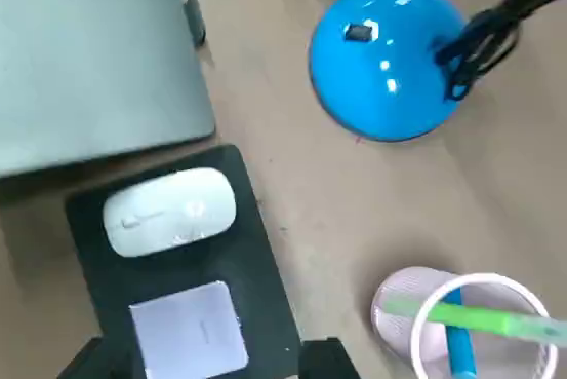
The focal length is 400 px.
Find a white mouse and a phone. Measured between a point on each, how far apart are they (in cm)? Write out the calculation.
White mouse: at (170, 210), depth ≈ 32.2 cm
Phone: at (189, 334), depth ≈ 34.2 cm
Gap in the image plane ≈ 10.7 cm
Depth gap = 34.2 - 32.2 = 2.0 cm
Total distance = √(gap in the image plane² + depth gap²) = √(10.7² + 2.0²) = 10.9 cm
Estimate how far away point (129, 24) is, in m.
0.310
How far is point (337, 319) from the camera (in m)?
0.341
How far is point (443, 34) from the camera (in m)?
0.332
